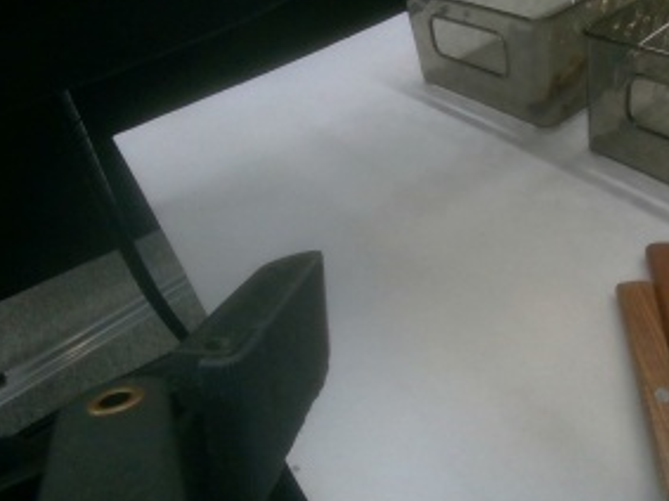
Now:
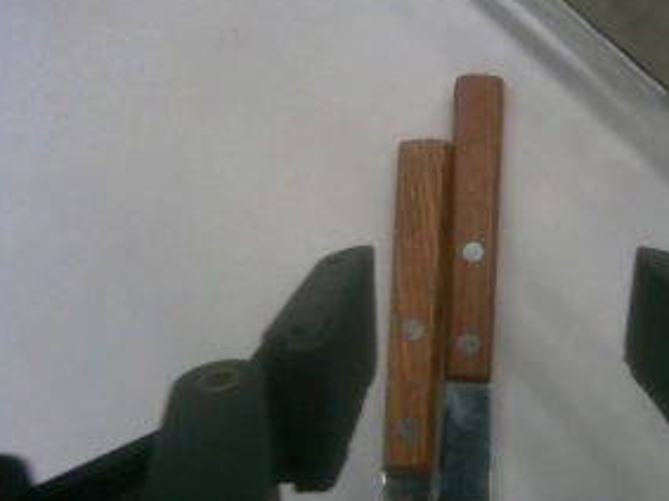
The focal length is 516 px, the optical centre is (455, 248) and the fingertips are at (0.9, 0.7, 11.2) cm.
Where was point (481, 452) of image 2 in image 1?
out of view
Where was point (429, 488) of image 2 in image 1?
out of view
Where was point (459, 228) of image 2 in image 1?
out of view
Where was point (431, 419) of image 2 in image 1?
out of view
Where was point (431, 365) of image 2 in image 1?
out of view
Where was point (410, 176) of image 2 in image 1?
[631, 301]
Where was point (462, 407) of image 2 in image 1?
out of view
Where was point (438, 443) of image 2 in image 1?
out of view
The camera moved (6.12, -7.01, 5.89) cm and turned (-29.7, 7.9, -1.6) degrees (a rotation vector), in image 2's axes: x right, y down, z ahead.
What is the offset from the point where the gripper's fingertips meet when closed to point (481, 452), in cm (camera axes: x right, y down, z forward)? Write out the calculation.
Match in image 1: out of view, so can't triangulate
Depth ≈ 13.8 cm
Right of the camera = (x − centre x) × depth ÷ focal length = (481 − 455) × 13.8 ÷ 516 = 0.7 cm
Down from the camera = (y − centre y) × depth ÷ focal length = (452 − 248) × 13.8 ÷ 516 = 5.5 cm
Offset = (right, down, depth) − fingertips = (0.7, 5.5, 13.8) − (0.9, 0.7, 11.2) = (-0.2, 4.8, 2.6) cm
Between the fingers? no
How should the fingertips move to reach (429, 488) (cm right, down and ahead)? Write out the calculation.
Match in image 1: out of view, so can't triangulate
Depth ≈ 13.3 cm
Right of the camera = (x − centre x) × depth ÷ focal length = (429 − 455) × 13.3 ÷ 516 = -0.7 cm
Down from the camera = (y − centre y) × depth ÷ focal length = (488 − 248) × 13.3 ÷ 516 = 6.2 cm
Offset = (right, down, depth) − fingertips = (-0.7, 6.2, 13.3) − (0.9, 0.7, 11.2) = (-1.6, 5.5, 2.1) cm
Between the fingers? no
